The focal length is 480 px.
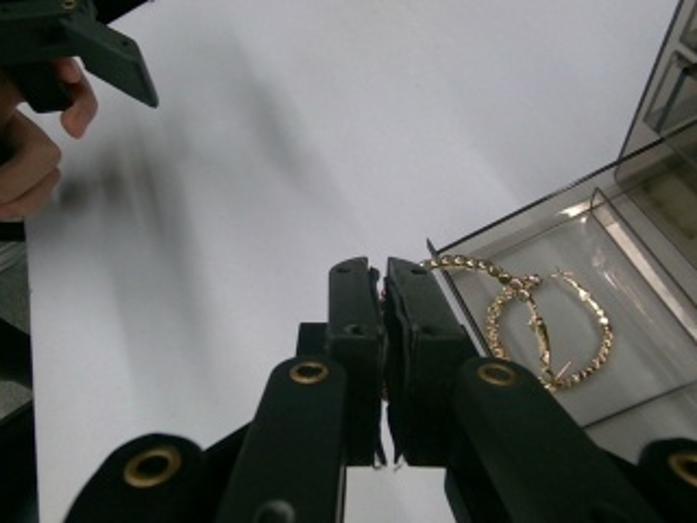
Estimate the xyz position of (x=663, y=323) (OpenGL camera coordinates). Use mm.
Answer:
(113, -22, -175)

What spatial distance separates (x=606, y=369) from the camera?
6.83 inches

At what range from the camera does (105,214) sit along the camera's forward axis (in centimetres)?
28.2

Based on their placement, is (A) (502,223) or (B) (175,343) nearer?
(A) (502,223)

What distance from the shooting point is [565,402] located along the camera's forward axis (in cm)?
17.3

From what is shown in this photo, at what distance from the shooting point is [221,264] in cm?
24.2

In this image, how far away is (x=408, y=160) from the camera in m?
0.235

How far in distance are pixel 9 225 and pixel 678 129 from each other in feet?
4.931

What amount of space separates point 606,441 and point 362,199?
0.141 m

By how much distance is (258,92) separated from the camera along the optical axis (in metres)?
0.287

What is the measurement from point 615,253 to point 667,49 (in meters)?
0.077

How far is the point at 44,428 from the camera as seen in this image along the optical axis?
0.231 m

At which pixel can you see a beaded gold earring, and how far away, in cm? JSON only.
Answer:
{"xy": [467, 264], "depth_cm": 20.3}

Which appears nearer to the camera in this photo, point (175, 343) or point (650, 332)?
point (650, 332)

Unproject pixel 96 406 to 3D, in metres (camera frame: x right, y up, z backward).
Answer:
(-0.125, -0.072, -0.228)

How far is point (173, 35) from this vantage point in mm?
337

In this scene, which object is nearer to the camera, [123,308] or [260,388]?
[260,388]

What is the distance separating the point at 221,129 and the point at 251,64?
0.169ft
